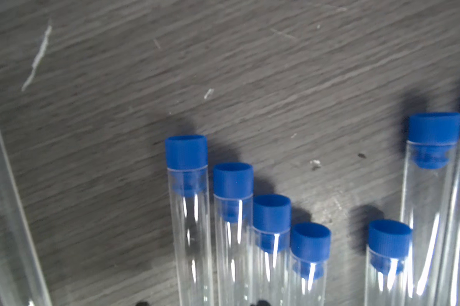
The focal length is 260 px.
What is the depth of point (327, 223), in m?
0.117
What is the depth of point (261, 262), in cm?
11.3
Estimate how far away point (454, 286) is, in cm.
13.2
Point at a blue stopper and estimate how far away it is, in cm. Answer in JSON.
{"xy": [185, 152], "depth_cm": 8.9}
